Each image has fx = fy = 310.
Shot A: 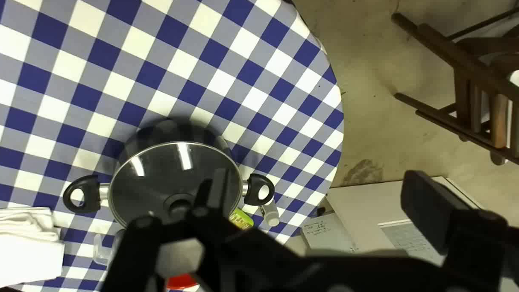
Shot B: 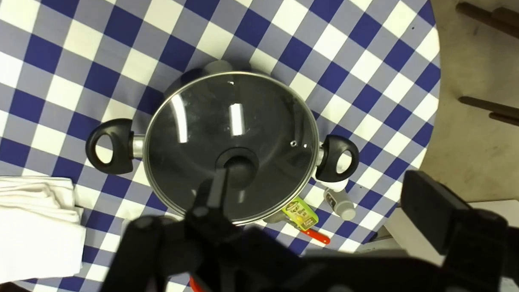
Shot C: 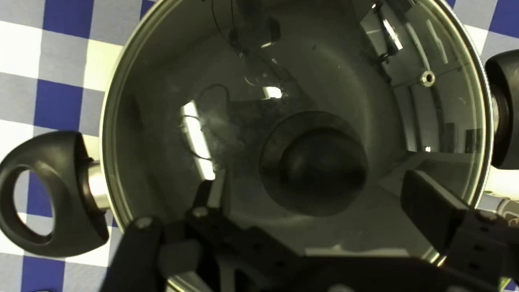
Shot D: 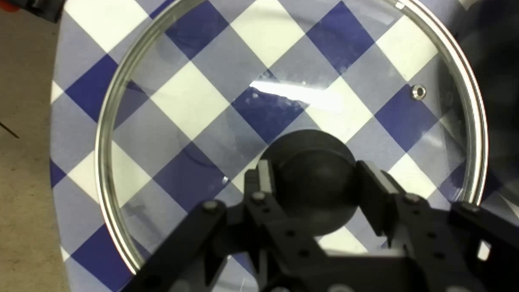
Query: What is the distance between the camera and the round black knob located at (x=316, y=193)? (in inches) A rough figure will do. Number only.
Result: 6
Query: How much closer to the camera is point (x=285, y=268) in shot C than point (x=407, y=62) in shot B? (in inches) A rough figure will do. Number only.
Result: 18
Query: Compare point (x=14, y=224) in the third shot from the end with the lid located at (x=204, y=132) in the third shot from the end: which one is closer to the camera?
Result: lid located at (x=204, y=132) in the third shot from the end
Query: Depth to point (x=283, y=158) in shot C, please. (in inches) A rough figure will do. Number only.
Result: 6
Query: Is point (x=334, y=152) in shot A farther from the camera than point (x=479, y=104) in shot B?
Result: No
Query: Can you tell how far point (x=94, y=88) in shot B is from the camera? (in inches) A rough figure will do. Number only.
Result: 19
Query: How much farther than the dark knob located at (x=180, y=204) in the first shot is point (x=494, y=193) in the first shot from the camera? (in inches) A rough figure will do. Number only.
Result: 76
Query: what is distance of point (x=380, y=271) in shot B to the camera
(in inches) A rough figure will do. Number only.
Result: 4
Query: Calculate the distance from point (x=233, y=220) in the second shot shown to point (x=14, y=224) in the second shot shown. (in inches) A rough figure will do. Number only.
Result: 14
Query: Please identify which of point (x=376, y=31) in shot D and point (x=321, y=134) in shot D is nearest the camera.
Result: point (x=321, y=134) in shot D
